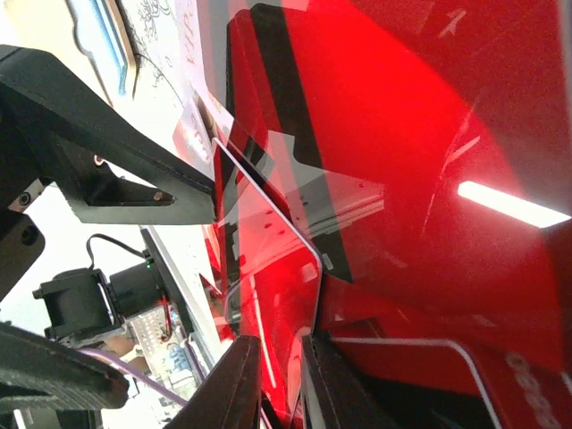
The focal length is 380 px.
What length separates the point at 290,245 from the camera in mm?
88

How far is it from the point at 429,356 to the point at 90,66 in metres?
0.29

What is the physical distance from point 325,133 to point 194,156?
9.4cm

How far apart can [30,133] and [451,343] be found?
0.14 meters

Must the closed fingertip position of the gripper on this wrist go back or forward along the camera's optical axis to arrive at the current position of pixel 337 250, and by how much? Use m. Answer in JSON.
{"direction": "back", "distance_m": 0.023}

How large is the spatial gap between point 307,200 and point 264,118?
2.1 cm

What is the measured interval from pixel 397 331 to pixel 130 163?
0.306 ft

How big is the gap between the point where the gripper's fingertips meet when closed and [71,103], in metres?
0.10

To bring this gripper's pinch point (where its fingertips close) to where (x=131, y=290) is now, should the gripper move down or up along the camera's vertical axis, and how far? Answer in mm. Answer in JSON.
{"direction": "down", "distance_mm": 60}

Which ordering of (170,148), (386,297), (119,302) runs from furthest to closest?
(119,302)
(170,148)
(386,297)

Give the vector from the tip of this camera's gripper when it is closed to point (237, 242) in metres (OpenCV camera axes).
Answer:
(-0.016, -0.026, 0.024)

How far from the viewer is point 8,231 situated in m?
0.13

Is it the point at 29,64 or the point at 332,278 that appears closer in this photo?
the point at 332,278

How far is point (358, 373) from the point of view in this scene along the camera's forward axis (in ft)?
0.26

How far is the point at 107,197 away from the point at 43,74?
0.154 ft

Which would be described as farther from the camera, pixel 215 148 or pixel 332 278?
pixel 215 148

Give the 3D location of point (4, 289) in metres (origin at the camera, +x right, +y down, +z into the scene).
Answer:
(-0.103, 0.027, 0.137)

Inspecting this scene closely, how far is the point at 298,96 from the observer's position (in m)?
0.07

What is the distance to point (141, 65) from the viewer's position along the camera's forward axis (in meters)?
0.19

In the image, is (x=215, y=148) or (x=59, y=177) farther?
(x=59, y=177)

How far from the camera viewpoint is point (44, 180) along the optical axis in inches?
5.91

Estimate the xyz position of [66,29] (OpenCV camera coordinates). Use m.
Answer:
(-0.153, -0.129, 0.263)

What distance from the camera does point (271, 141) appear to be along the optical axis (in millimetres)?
83

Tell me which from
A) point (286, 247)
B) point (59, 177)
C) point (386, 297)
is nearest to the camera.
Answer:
point (386, 297)

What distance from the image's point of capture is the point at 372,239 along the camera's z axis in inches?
2.48

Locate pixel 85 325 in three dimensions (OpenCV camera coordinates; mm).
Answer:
(-228, 127, 429)

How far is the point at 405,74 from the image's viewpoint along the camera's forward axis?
4.8 cm
